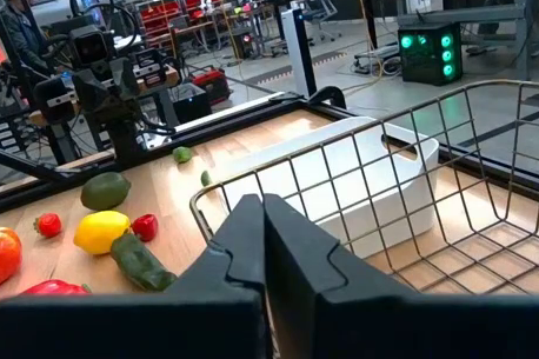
What is the remaining forward travel for the fingers to reach the red pepper located at <53, 286>? Give it in centimetres. Digits only.
15.6
Which horizontal and vertical shift centers the end effector on the red pepper located at <53, 286>? Give it in centimetres. Digits only. Positive means right and down.
-15.1, +16.2
